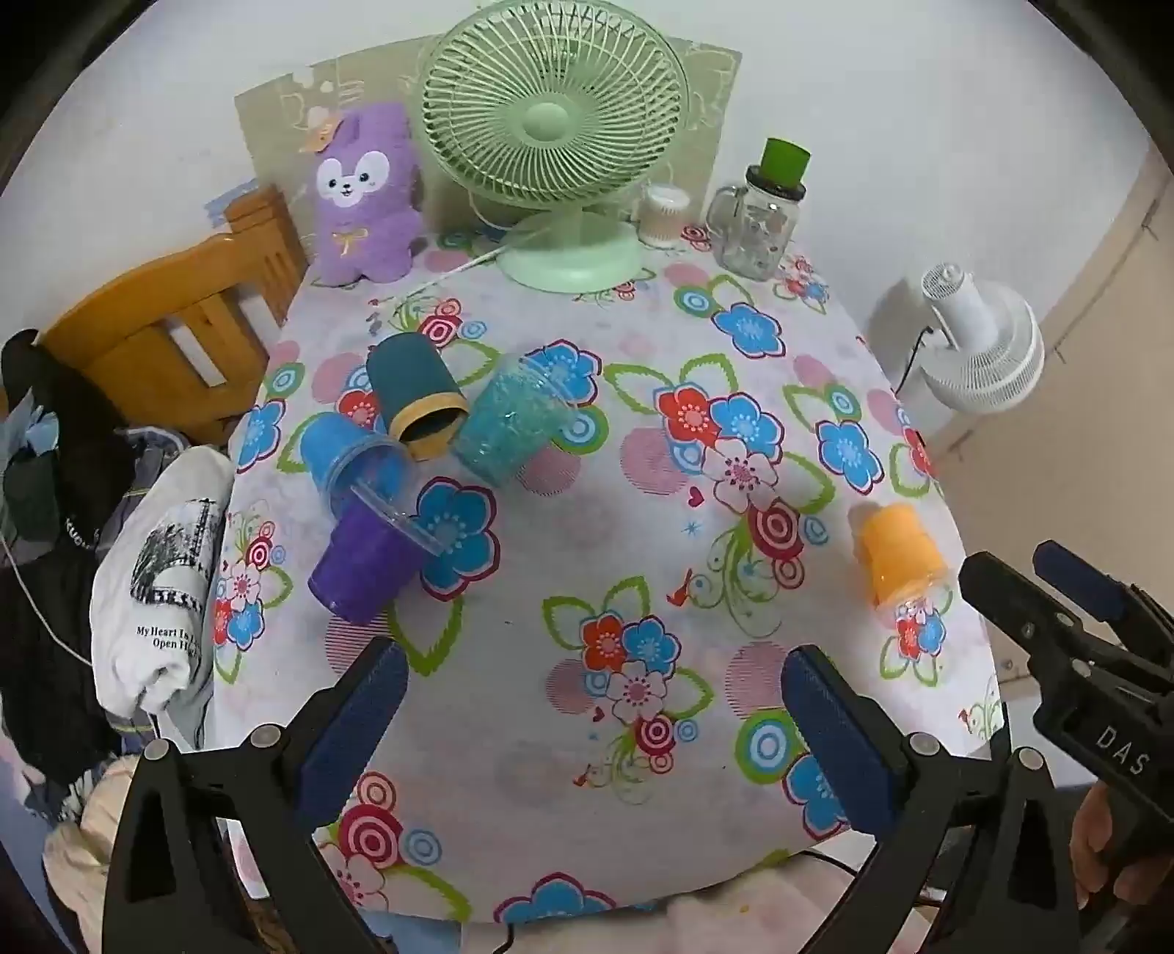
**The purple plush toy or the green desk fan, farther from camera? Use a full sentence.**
Of the pair the purple plush toy and the green desk fan, the one farther out is the purple plush toy.

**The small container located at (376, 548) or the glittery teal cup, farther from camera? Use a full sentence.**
Of the pair the small container located at (376, 548) and the glittery teal cup, the one farther out is the glittery teal cup.

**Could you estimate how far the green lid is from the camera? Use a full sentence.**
Measured from the camera, the green lid is 34.8cm away.

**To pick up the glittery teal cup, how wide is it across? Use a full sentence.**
In reality, the glittery teal cup is 6.0cm wide.

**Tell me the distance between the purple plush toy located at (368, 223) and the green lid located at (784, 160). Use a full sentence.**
A straight line from the purple plush toy located at (368, 223) to the green lid located at (784, 160) would be 46.3cm long.

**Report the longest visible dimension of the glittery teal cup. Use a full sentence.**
Taking its longest dimension, the glittery teal cup measures about 8.7cm.

